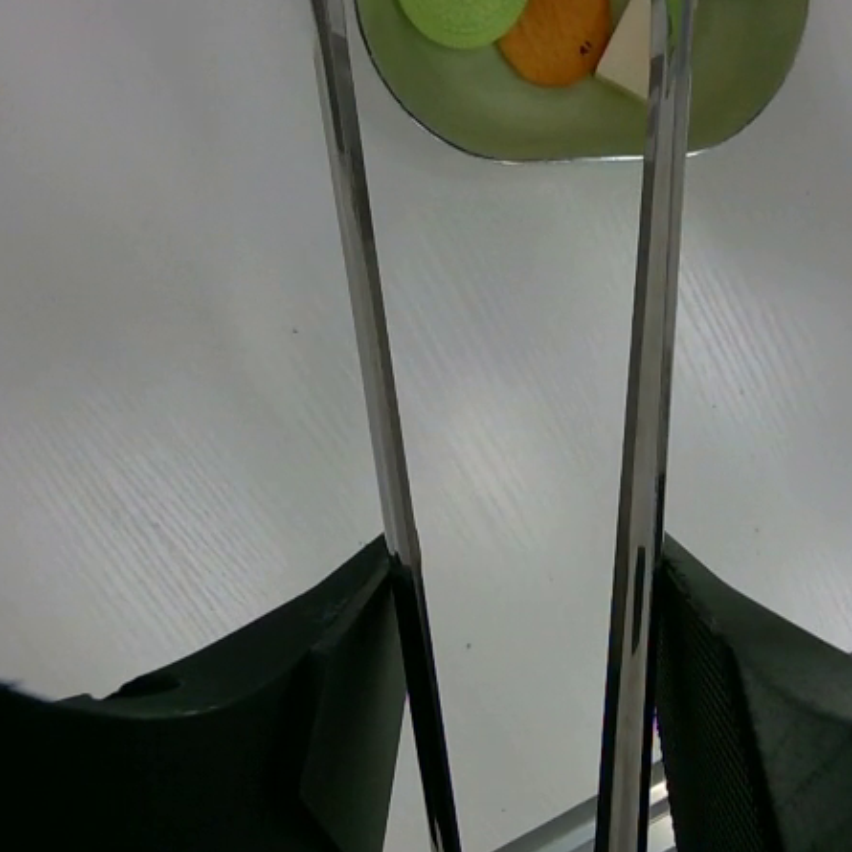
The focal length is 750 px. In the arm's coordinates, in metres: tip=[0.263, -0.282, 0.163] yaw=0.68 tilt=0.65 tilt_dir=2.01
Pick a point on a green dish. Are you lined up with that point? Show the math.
Green dish: at (464, 94)
Going straight down, the gripper lands at: (462, 408)
Offset right in the picture ≈ 0.003 m
Offset up in the picture ≈ 0.110 m
Picture right, in the arm's axes = (cos(yaw), sin(yaw)) = (cos(0.68), sin(0.68)) = (0.778, 0.629)
Picture up, in the arm's axes = (-sin(yaw), cos(yaw)) = (-0.629, 0.778)
Move = offset right * picture right + offset up * picture up = 0.003 * (0.778, 0.629) + 0.110 * (-0.629, 0.778) = (-0.067, 0.087) m
New position = tip + move = (0.263, -0.282) + (-0.067, 0.087) = (0.196, -0.195) m
Distance to move = sqrt((-0.067)^2 + 0.087^2) = 0.110 m
Lined up (within 0.02 m)? 0.110 >= 0.02, so no
